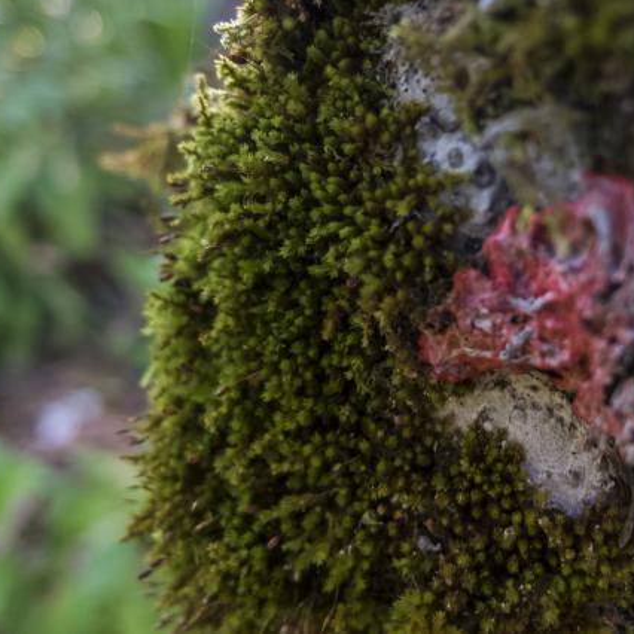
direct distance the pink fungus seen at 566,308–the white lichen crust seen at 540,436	25 mm
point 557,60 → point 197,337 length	66 mm
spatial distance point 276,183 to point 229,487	42 mm
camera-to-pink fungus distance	101 mm
